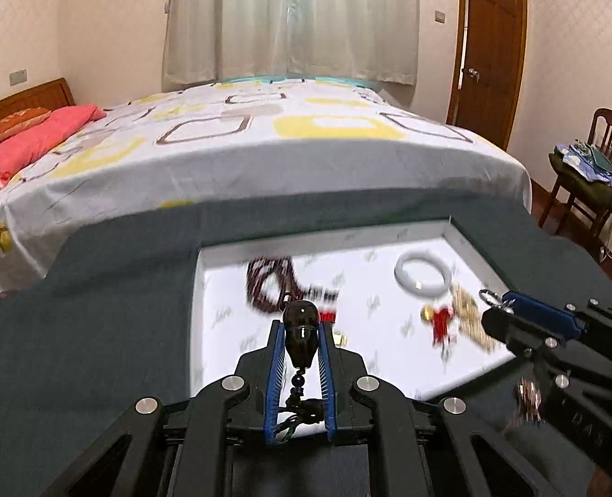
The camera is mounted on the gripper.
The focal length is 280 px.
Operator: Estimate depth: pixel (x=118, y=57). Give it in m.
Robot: Its depth is about 1.231 m.
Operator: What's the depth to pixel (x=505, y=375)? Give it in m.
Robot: Roughly 0.200 m from the viewpoint.
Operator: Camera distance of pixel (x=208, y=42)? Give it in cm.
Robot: Pixel (x=208, y=42) sits about 130.4 cm away.
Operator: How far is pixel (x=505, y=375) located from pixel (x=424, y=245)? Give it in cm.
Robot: The distance is about 19.7 cm.
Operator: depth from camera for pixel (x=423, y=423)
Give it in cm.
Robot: I'd say 6.2 cm.
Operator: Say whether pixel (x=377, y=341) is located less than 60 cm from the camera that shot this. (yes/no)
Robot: yes
